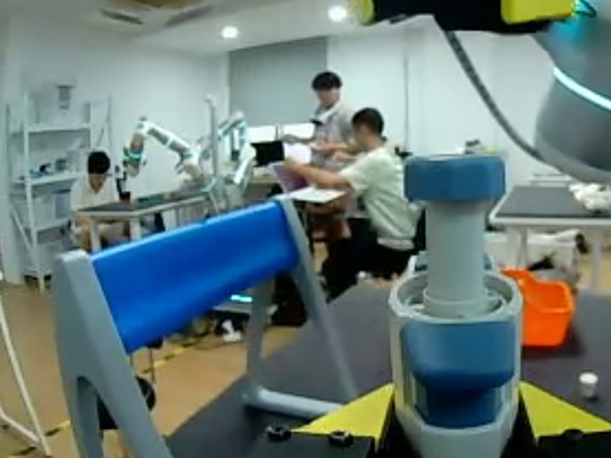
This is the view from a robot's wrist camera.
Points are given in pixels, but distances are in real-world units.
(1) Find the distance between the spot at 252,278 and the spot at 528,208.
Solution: 1.99 m.
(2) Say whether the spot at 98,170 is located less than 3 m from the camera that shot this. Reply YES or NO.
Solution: NO.
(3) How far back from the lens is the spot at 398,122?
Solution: 5.56 m.
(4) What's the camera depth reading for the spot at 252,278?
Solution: 0.44 m.
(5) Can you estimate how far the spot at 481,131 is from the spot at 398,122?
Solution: 1.04 m.
